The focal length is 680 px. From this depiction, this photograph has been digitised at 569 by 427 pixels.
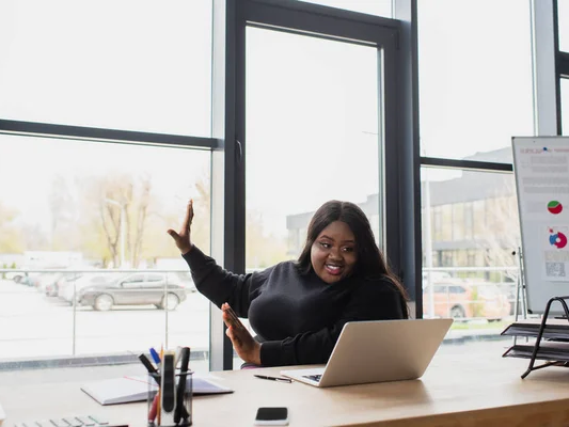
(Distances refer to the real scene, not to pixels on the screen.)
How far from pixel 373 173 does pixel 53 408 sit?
2.23 m

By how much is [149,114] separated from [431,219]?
1468 mm

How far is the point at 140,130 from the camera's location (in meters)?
2.79

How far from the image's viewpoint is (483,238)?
11.4 feet

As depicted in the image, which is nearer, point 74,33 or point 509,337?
point 74,33

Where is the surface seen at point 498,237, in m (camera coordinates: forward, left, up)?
(3.51, -1.11, -0.12)

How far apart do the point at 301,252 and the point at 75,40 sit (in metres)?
1.24

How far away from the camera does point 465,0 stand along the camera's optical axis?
142 inches

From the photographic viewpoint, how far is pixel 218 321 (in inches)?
113

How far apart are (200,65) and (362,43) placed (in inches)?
34.0

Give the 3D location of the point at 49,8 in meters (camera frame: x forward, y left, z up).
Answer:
(2.67, 0.93, 0.81)

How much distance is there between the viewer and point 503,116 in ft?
12.0

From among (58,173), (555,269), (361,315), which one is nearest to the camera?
(361,315)

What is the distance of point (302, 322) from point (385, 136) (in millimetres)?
1283

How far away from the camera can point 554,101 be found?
3.67 meters

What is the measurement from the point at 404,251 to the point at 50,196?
1653mm

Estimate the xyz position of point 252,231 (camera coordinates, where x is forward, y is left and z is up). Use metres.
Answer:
(2.97, 0.14, -0.08)

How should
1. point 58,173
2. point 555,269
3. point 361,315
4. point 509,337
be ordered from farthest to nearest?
point 509,337 > point 555,269 > point 58,173 > point 361,315

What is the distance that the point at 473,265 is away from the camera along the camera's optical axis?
3.43 m

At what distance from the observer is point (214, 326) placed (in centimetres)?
290

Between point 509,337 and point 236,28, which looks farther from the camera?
point 509,337

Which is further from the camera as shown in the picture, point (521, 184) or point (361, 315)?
point (521, 184)

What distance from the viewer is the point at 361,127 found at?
331 cm
